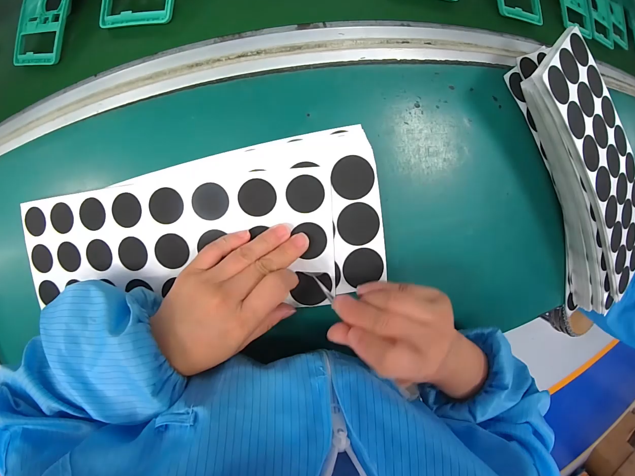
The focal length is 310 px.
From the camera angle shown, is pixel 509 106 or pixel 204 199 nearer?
pixel 204 199

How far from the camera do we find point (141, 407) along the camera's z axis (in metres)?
0.168

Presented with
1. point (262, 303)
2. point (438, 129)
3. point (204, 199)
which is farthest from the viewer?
point (438, 129)

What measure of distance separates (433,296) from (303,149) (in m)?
0.147

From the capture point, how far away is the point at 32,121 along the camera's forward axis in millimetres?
206

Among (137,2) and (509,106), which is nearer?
(137,2)

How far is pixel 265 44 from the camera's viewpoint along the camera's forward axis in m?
0.230

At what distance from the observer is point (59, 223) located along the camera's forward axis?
21.5 cm

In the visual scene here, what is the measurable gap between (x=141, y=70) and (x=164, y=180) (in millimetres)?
109

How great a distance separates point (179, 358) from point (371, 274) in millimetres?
166

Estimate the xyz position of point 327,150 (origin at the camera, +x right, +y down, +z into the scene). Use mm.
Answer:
(9, -69, 241)

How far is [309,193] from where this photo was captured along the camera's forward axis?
0.241m

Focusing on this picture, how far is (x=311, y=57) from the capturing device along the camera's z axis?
23.6 centimetres

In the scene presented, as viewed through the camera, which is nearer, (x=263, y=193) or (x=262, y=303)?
(x=262, y=303)

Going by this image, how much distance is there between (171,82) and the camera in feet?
0.733

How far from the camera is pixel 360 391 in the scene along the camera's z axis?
20.1cm

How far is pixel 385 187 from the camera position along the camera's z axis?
0.261m

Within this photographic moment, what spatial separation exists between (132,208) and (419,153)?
0.251 m

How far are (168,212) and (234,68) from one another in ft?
0.441

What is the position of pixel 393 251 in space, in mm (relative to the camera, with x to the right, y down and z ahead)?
(67, 12, 268)

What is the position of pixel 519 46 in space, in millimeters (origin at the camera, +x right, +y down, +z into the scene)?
(254, -220, 263)

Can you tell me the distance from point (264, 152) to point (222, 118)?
48 mm

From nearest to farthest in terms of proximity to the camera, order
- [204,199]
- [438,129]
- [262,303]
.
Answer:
[262,303]
[204,199]
[438,129]
